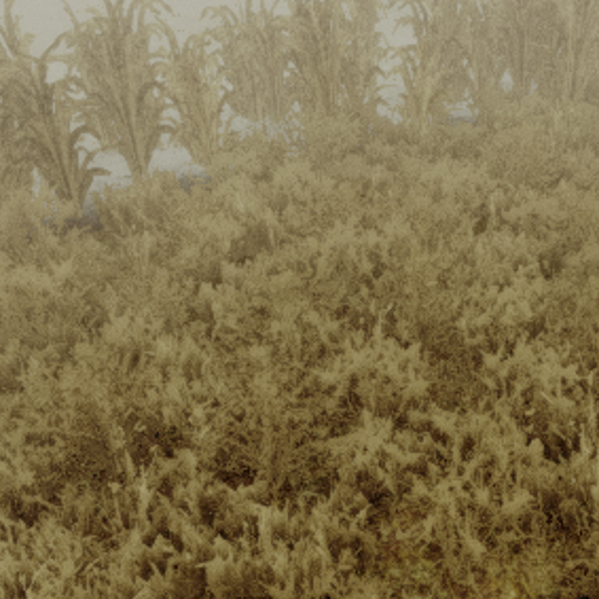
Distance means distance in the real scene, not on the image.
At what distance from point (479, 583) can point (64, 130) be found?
502cm

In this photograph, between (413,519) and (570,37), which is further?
(570,37)

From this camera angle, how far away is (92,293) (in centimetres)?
529

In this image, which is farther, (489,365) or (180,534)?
(489,365)

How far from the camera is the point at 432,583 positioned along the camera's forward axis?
339cm

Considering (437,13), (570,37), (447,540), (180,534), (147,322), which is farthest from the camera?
(437,13)

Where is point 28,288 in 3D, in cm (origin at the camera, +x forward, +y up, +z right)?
(481, 12, -167)

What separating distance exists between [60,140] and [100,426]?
10.7 feet

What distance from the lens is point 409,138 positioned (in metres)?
6.95

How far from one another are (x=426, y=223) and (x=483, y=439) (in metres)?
2.20

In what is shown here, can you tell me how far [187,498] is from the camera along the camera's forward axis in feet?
11.5

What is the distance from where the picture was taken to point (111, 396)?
3.98 m

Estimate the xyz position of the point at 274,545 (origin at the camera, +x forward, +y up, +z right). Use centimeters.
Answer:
(359, -115, -8)

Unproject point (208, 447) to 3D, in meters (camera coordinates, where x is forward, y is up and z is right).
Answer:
(3.83, -0.73, -0.42)

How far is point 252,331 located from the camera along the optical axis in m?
4.60

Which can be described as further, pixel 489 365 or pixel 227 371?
pixel 227 371

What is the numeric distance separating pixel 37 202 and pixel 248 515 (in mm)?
3199

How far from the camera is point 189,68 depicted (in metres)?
6.39

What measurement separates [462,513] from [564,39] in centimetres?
587

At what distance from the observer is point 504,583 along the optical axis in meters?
3.32

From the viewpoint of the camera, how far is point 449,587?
3.36 meters

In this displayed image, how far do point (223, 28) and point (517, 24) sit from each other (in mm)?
3693

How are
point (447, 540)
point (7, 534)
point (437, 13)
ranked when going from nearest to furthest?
1. point (447, 540)
2. point (7, 534)
3. point (437, 13)
